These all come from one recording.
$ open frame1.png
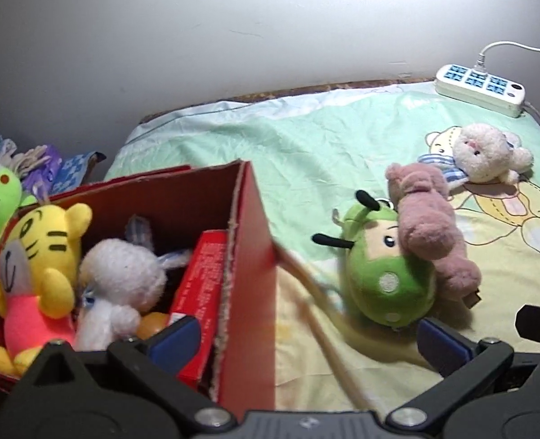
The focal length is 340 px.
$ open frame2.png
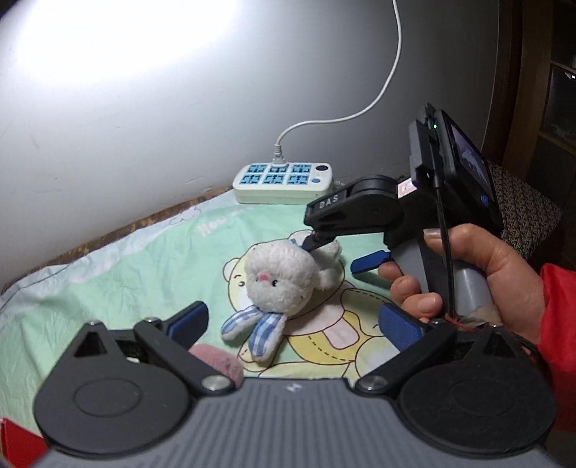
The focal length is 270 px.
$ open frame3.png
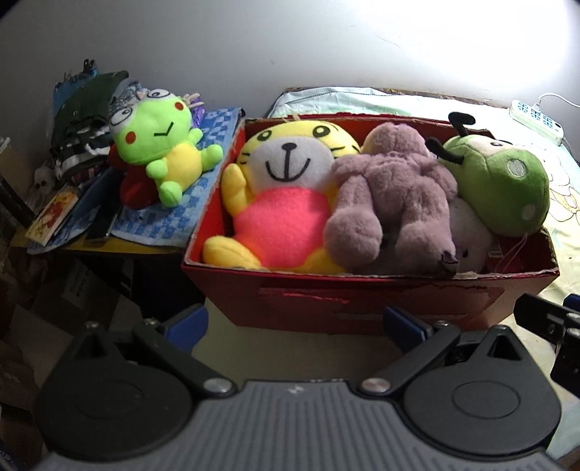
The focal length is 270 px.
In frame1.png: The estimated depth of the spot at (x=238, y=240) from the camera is 21 cm.
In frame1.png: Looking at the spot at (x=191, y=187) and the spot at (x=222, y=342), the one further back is the spot at (x=191, y=187).
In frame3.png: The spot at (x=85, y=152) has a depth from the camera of 45 cm.
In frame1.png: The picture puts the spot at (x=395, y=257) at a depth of 25 cm.
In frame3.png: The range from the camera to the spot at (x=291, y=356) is 26 cm.
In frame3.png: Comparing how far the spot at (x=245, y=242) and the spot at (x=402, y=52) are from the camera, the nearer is the spot at (x=245, y=242).
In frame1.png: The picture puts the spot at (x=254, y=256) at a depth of 26 cm.
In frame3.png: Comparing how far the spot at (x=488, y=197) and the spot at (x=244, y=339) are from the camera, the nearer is the spot at (x=488, y=197).
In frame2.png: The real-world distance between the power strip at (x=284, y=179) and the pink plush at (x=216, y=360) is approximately 33 cm.
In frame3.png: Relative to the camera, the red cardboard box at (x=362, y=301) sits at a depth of 18 cm.
